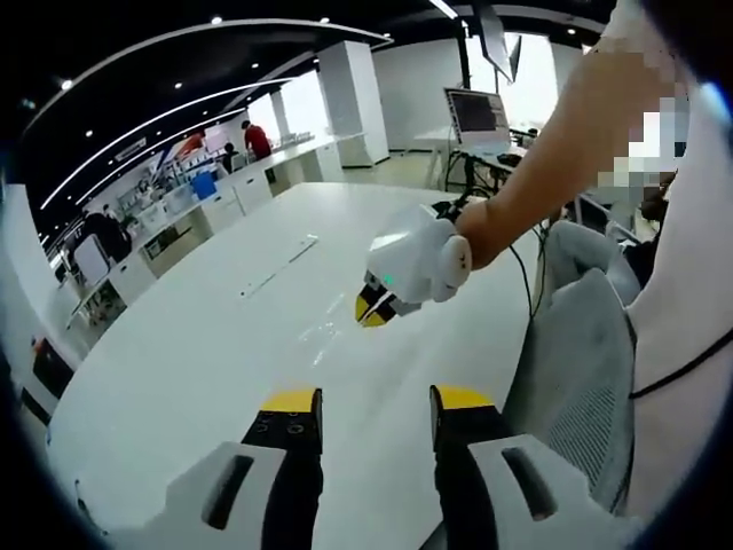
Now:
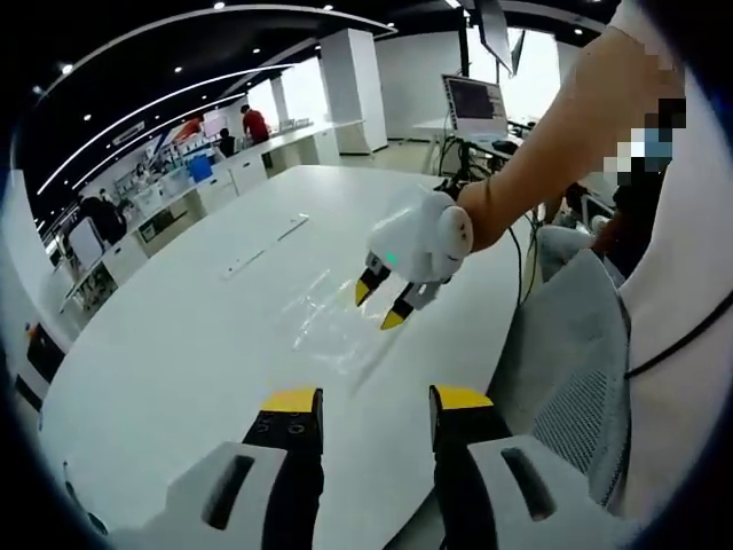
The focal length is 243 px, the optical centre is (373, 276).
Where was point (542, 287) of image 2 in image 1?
[552, 299]
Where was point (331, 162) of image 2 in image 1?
[335, 177]
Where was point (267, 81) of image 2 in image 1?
[267, 96]
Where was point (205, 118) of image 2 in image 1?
[207, 134]
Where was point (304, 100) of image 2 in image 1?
[304, 114]
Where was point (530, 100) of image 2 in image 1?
[530, 104]
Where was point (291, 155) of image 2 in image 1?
[294, 170]
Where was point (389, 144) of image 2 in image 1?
[391, 156]
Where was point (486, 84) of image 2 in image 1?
[487, 94]
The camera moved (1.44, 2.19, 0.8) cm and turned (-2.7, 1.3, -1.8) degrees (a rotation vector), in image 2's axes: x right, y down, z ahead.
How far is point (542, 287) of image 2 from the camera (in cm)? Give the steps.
Same point in image 1: (552, 299)
Lens distortion: too large to triangulate
Estimated depth ≈ 32.0 cm
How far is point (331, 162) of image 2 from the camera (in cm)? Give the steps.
Same point in image 1: (335, 177)
Lens distortion: too large to triangulate
Estimated depth ≈ 306.2 cm
